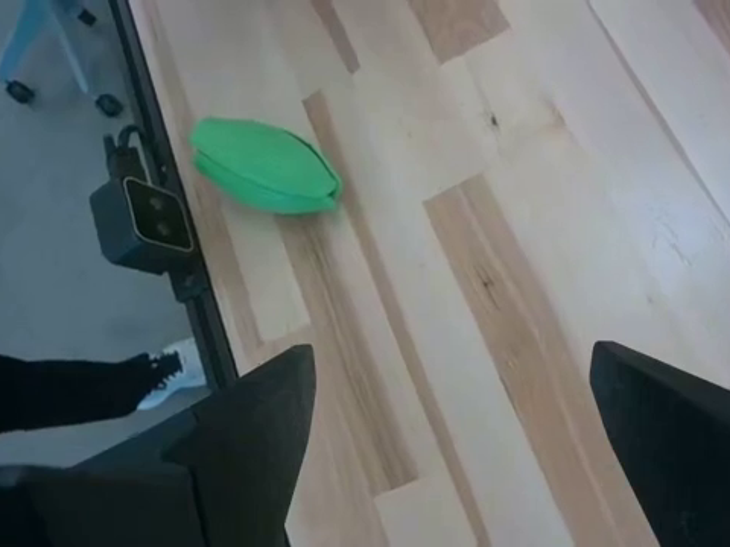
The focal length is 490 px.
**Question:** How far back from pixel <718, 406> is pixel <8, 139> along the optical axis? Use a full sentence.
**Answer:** From the viewpoint, pixel <8, 139> is farther than pixel <718, 406> by approximately 165.7 cm.

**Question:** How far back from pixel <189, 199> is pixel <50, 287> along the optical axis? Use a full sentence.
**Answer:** From the viewpoint, pixel <50, 287> is farther than pixel <189, 199> by approximately 120.8 cm.

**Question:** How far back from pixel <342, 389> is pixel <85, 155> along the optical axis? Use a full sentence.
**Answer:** From the viewpoint, pixel <85, 155> is farther than pixel <342, 389> by approximately 132.1 cm.

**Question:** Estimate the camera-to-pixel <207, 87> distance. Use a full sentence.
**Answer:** Relative to the camera, pixel <207, 87> sits at a depth of 34.9 cm.

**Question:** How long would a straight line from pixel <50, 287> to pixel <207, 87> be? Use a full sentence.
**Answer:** The actual distance between pixel <50, 287> and pixel <207, 87> is close to 146.2 cm.

